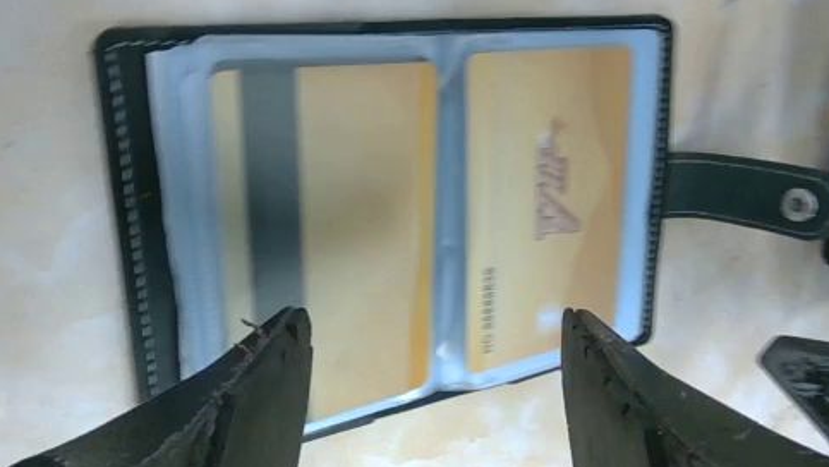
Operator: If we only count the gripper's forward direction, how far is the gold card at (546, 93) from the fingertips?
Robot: The gold card at (546, 93): 2.7 inches.
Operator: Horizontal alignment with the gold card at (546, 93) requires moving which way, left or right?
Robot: Right.
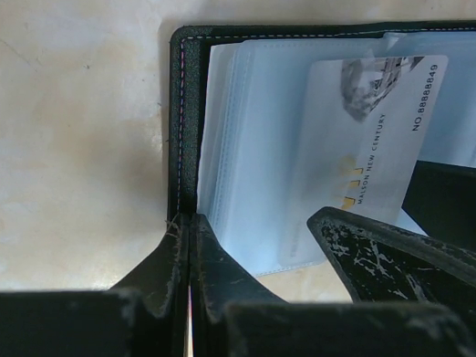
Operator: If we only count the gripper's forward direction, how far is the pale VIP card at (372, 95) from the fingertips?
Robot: The pale VIP card at (372, 95): 1.1 inches.
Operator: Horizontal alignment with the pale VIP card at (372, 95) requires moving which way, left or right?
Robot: Right.
